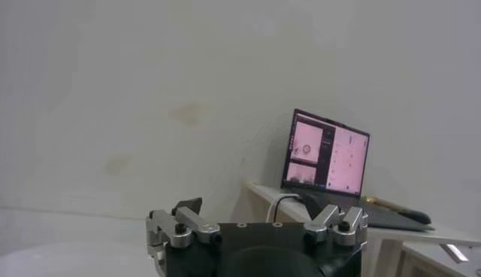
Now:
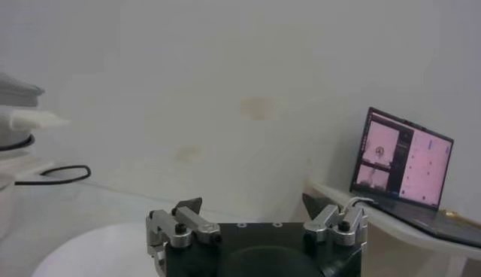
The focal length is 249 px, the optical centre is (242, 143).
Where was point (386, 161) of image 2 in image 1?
[313, 157]
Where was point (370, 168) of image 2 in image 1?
[298, 165]
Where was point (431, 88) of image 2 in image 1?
[349, 89]
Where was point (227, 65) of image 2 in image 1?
[153, 73]
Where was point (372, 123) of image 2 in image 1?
[298, 123]
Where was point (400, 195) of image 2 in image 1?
[327, 187]
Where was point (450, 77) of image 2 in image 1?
[364, 79]
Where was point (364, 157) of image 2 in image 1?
[293, 155]
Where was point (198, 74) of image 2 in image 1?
[122, 83]
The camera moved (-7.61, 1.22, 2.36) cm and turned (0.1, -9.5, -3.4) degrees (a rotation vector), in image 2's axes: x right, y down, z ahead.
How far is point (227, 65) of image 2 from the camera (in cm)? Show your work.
Match in image 1: (153, 73)
Lens distortion: small
Without the rotation = (153, 73) rotated by (-0.1, 9.5, 3.4) degrees = (201, 73)
Shift in x = 201 - 227 = -26 px
Pixels from centre = 201 - 242 = -41 px
Depth = (focal length × move right - pixels from centre × move ahead) / shift = (249 × (-7.61) - (-41) × 2.36) / (-26) = (-1894.89 - (-96.76)) / (-26) = -1798.13 / (-26) = 69.2 cm
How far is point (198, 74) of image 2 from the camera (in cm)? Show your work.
Match in image 1: (122, 83)
Lens distortion: small
Without the rotation = (122, 83) rotated by (-0.1, 9.5, 3.4) degrees = (173, 82)
Shift in x = 173 - 198 = -25 px
Pixels from centre = 173 - 242 = -69 px
Depth = (focal length × move right - pixels from centre × move ahead) / shift = (249 × (-7.61) - (-69) × 2.36) / (-25) = (-1894.89 - (-162.84)) / (-25) = -1732.05 / (-25) = 69.3 cm
